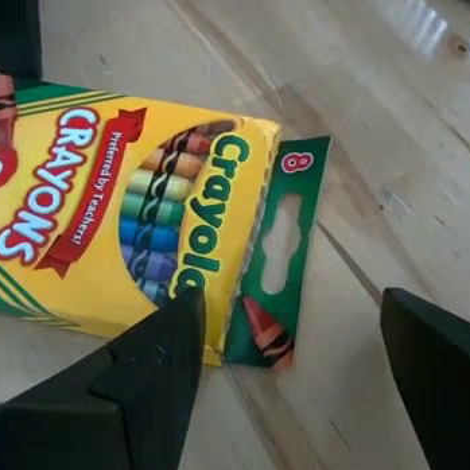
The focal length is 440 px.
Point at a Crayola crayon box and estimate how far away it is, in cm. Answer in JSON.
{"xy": [77, 210], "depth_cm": 11.4}
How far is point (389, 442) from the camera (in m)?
0.11
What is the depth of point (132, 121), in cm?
12.3
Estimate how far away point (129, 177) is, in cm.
11.6
